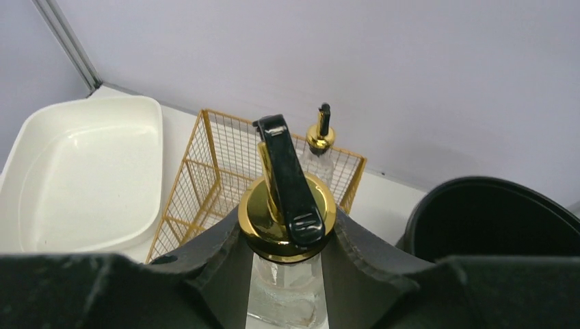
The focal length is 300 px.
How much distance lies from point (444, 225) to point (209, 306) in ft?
1.495

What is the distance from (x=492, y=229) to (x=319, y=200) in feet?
1.405

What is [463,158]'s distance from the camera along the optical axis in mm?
596

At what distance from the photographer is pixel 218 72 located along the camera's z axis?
2.112 feet

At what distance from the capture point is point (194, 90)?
2.347 ft

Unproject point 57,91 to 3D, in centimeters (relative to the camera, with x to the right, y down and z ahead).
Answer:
(-58.3, -18.9, 73.2)

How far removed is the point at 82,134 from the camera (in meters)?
0.686

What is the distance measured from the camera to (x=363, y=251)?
80 millimetres

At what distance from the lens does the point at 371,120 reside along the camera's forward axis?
602mm

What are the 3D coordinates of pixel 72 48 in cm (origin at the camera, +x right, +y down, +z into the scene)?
(-53.9, -29.3, 72.2)

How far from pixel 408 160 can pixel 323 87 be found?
0.253 meters

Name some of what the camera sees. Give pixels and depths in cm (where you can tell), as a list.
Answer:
- gold pourer (321,136): 35.1 cm
- glass dispenser bottle (287,304)

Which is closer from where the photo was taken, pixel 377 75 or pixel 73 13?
pixel 377 75

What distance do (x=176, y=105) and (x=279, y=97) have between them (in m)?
0.316

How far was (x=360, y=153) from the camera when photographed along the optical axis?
2.261ft

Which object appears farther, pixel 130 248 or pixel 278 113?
pixel 278 113

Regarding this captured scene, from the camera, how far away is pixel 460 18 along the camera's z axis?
0.409 m
